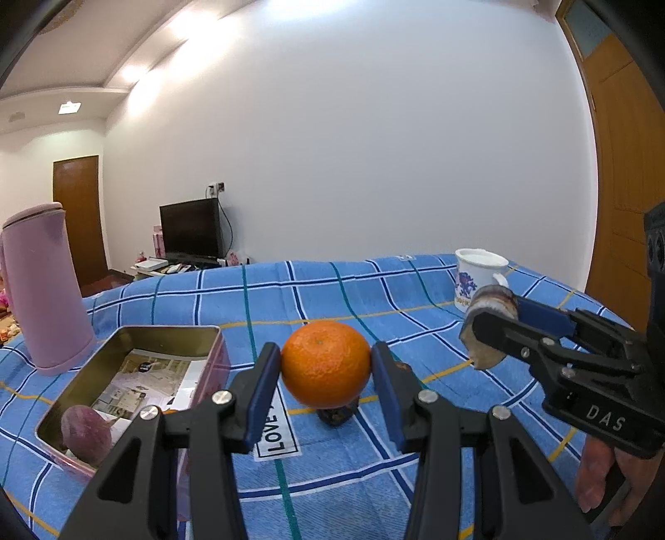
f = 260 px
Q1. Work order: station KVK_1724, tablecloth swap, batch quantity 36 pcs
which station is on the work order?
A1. Station KVK_1724

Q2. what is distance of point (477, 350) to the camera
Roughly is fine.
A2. It's 13 cm away.

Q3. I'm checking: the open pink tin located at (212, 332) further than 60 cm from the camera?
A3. No.

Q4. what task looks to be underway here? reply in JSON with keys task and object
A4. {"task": "picking up or placing a fruit with a gripper", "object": "orange fruit"}

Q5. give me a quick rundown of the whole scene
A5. A table with a blue checked cloth holds a pink jug, an open rectangular tin with a purplish item inside, and a white mug with a floral pattern. An orange fruit sits between the jaws of a dark gripper, and a second gripper is at the right with a hand near it. Behind the table are a white wall, a dark screen and wooden doors.

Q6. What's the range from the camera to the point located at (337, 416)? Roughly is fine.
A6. Estimated at 18 cm.

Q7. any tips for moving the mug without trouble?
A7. Grip it by the handle or gently around the body and keep it upright, in case there's something in it.

